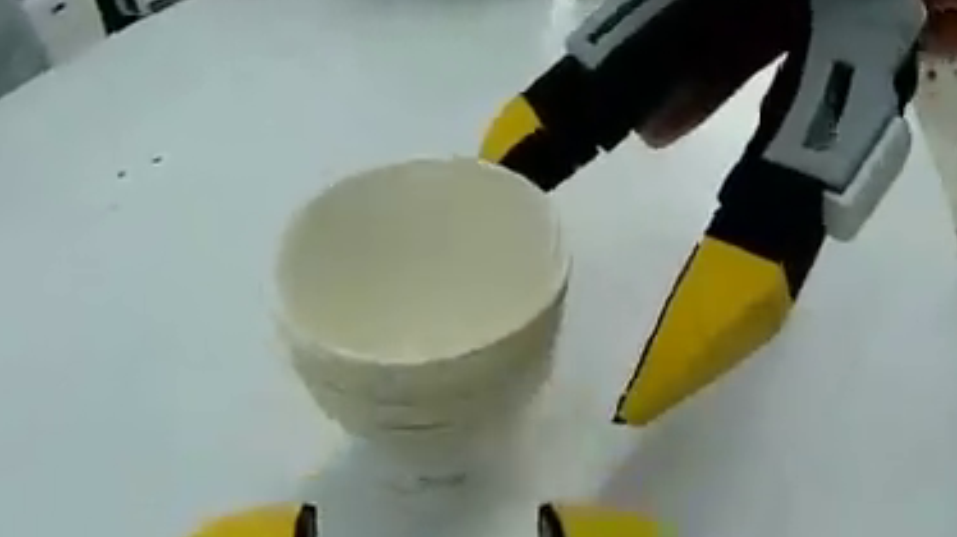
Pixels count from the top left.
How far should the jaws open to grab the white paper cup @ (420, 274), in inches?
Just about 2.6 in.
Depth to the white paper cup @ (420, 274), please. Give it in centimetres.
Depth: 13.4 cm.
